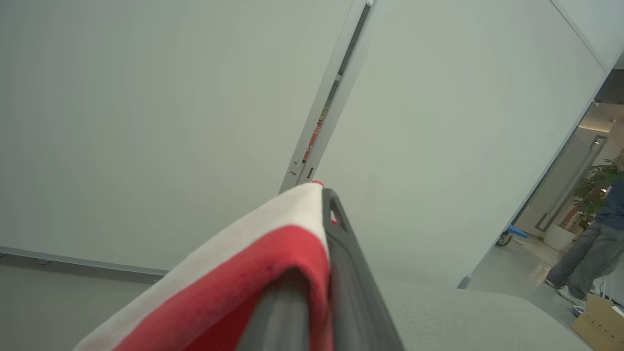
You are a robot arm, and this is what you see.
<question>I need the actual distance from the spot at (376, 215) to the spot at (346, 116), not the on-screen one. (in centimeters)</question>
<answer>35.1 cm.</answer>
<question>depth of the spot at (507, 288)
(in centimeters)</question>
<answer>171.6 cm.</answer>
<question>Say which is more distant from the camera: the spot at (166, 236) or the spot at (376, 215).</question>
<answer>The spot at (376, 215).</answer>
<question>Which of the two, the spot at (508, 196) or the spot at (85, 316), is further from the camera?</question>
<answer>The spot at (508, 196).</answer>
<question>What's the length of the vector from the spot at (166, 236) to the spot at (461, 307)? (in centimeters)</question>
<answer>80.8 cm.</answer>
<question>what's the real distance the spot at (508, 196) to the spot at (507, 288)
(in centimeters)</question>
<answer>121.7 cm.</answer>
